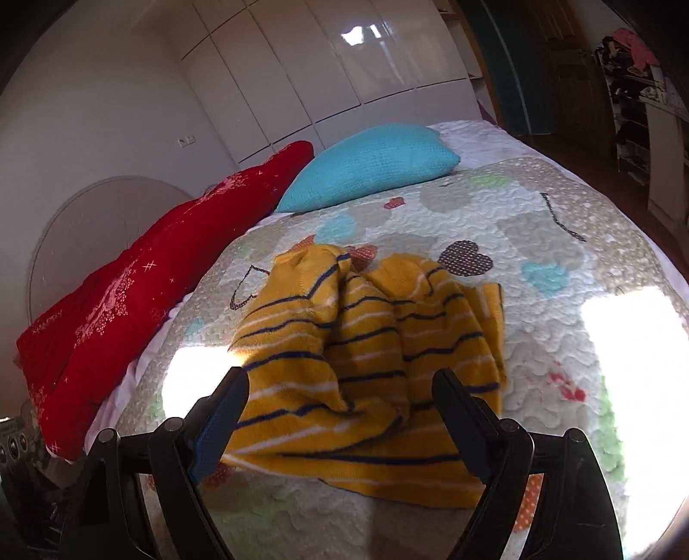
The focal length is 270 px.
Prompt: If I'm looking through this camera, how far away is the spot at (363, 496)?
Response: Maybe 15.3 cm.

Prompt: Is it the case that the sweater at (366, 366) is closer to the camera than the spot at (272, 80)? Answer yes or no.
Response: yes

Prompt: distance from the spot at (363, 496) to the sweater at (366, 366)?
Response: 10.1 cm or so.

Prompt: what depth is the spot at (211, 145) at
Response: Somewhere near 185.1 cm.

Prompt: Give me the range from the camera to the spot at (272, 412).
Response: About 16.9 cm from the camera.

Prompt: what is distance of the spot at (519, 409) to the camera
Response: 14.9 cm, roughly.

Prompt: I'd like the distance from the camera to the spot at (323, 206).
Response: That's 59.2 cm.

